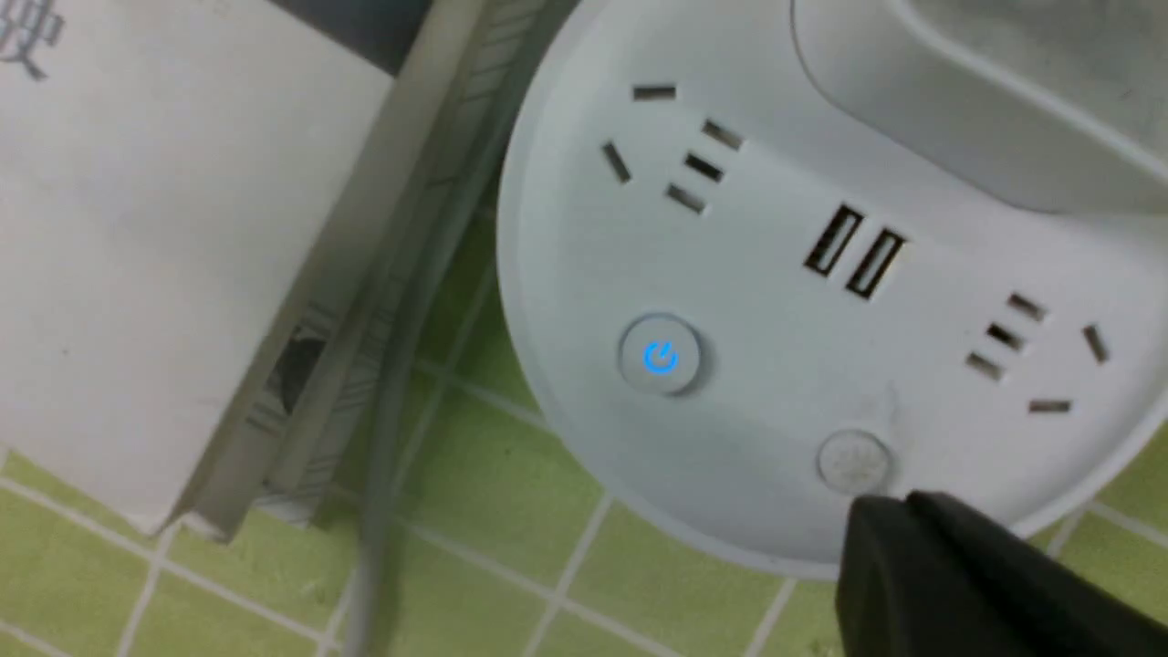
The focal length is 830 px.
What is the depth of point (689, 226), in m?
0.151
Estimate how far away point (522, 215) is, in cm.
15.7
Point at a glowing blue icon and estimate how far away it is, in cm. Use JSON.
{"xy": [661, 356], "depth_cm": 15.5}
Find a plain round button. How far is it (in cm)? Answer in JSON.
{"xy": [852, 459], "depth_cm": 15.6}
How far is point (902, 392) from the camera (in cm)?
15.4
